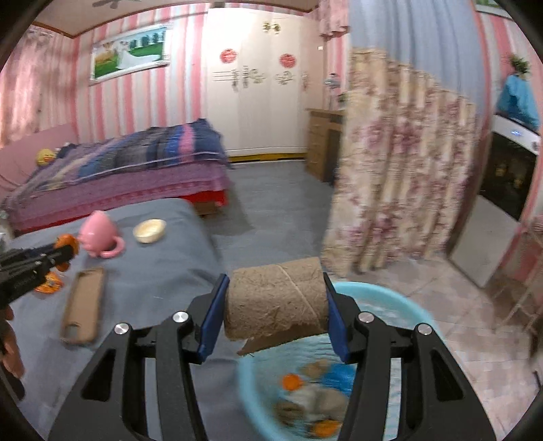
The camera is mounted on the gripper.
Work out how far the blue basket seen at (390, 299) is from the cardboard roll seen at (277, 301).
a) 0.237m
b) 0.116m
Answer: a)
Hey, which is nearer the camera, the blue basket seen at (390, 299) or the cardboard roll seen at (277, 301)?
a) the blue basket
b) the cardboard roll
Answer: b)
I need to know: is the spot at pixel (209, 72) nearer the camera than the spot at pixel (349, 145) is?
a) No
b) Yes
Answer: a)
The spot at pixel (149, 225) vs the spot at pixel (330, 267), which is nearer the lens?
a) the spot at pixel (149, 225)
b) the spot at pixel (330, 267)
Answer: a)
